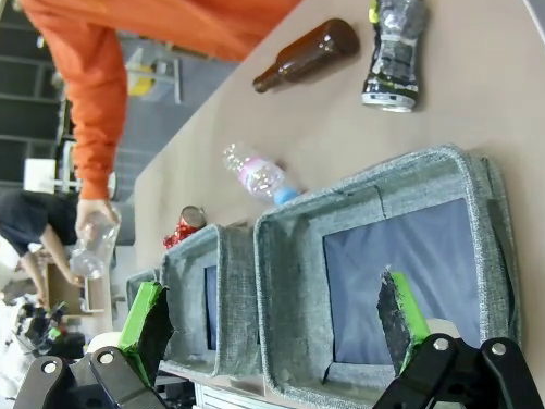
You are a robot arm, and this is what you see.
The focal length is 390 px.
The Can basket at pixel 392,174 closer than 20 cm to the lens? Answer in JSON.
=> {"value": false}
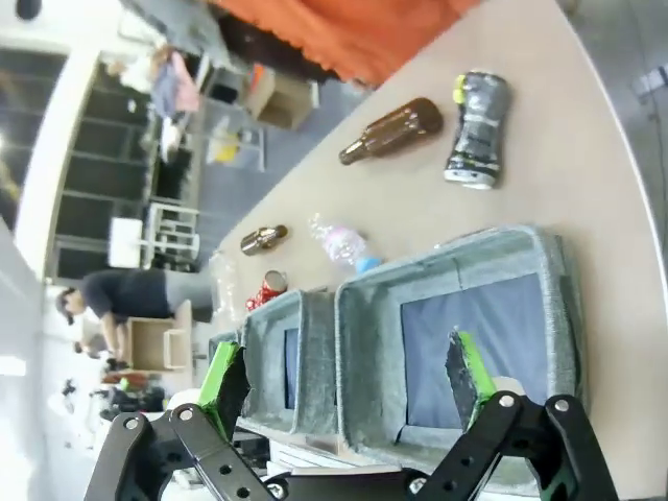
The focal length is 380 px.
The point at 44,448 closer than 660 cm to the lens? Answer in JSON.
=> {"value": true}
